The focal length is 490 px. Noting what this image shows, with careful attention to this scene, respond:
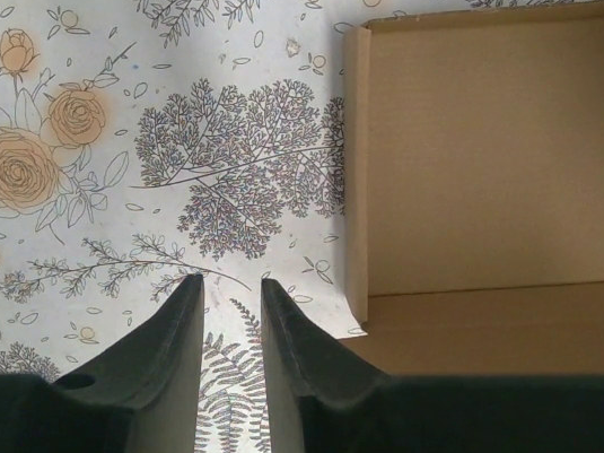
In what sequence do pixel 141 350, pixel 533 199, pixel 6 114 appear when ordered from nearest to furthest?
pixel 141 350
pixel 6 114
pixel 533 199

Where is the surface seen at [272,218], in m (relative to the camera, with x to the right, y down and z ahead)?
(-0.015, -0.004, 0.245)

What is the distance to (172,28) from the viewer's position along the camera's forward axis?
0.215 metres

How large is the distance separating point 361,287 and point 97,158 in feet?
0.466

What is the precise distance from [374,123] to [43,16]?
161mm

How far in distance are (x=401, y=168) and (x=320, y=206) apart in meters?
0.043

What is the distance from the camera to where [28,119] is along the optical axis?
218 mm

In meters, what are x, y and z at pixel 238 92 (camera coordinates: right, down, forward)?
(-0.030, -0.063, 0.226)

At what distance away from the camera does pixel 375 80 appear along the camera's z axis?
23.1cm

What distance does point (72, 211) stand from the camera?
233 mm

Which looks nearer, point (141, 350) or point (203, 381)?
point (141, 350)

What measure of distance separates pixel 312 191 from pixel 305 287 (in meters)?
0.051

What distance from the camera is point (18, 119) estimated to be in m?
0.218

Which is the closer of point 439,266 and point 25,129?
point 25,129

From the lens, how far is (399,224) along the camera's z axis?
252mm

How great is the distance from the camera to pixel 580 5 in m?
0.229

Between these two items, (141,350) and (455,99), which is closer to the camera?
(141,350)

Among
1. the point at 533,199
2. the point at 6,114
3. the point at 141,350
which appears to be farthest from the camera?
the point at 533,199

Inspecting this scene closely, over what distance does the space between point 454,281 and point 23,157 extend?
228 mm

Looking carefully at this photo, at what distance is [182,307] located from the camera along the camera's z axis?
111 millimetres

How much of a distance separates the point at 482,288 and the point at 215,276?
0.141 m

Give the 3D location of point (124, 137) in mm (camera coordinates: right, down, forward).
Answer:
(-86, -43, 226)

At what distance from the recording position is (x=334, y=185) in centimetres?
24.4
